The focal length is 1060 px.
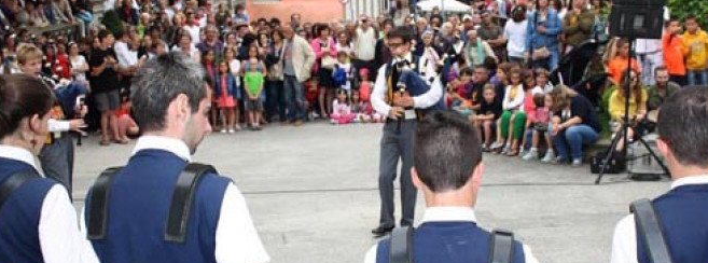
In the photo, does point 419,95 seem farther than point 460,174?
Yes

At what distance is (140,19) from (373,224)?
11.9m

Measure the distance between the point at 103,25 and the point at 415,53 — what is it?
12.5 meters

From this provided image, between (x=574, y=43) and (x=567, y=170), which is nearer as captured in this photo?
(x=567, y=170)

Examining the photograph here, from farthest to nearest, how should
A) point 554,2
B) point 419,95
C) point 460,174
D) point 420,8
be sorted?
point 420,8 > point 554,2 > point 419,95 > point 460,174

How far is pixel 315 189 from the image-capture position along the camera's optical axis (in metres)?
11.0

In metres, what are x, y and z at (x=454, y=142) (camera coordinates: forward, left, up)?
(2.90, -0.27, -0.03)

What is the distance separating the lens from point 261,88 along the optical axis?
51.8 ft

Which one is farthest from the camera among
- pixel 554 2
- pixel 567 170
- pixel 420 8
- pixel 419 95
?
pixel 420 8

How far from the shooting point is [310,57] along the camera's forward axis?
16.2m

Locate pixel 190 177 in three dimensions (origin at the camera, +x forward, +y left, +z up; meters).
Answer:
(3.03, 0.47, -0.13)

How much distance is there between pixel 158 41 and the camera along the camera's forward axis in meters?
15.9

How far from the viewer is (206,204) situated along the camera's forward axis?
2989 mm

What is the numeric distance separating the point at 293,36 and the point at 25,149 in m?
12.5

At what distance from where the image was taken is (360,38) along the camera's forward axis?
17.3 m

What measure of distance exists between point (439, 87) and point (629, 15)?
14.0 feet

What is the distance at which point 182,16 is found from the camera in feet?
63.3

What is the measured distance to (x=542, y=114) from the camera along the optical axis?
12.7 meters

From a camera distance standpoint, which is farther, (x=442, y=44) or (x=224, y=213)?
(x=442, y=44)

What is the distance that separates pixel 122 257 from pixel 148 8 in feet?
63.4

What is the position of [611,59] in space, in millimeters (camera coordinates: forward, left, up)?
(13438, -3260, 907)

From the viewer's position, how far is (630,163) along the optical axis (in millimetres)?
11539

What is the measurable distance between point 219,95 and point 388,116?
7830mm
